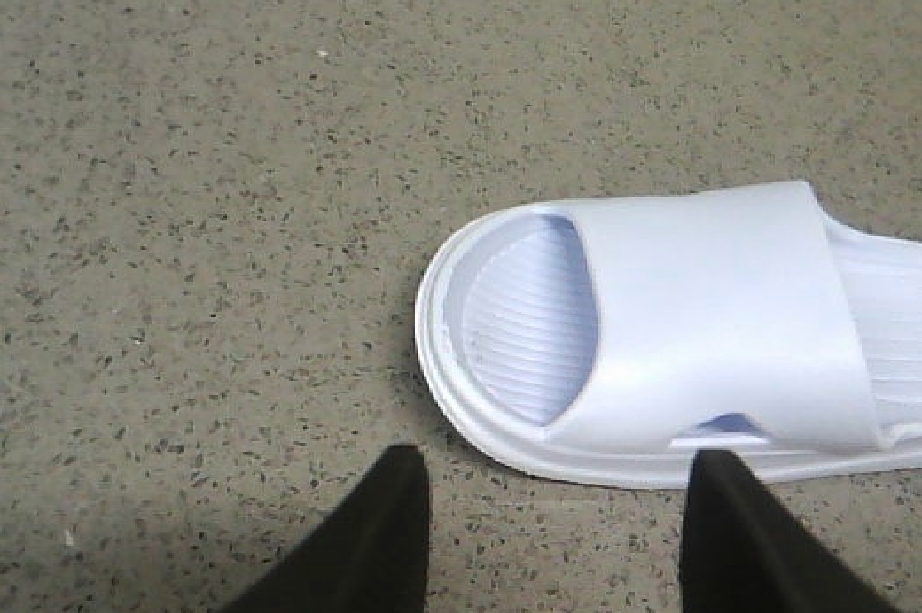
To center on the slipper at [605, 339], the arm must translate right.
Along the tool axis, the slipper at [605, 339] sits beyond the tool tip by 12.2 centimetres.
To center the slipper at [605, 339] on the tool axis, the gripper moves 1.3 centimetres right and 3.4 centimetres down.
